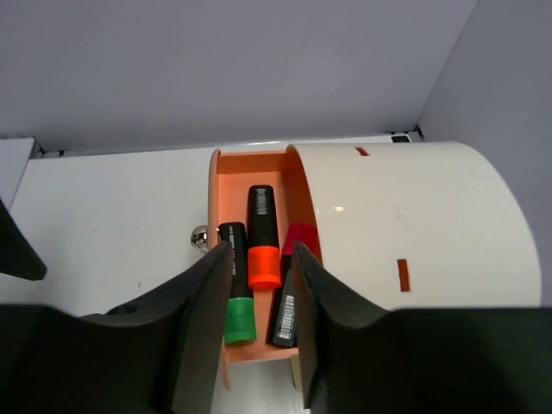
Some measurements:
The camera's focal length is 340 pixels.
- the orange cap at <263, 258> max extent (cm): 3.5
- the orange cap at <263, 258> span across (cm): 2.5
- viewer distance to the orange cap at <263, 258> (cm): 27.9
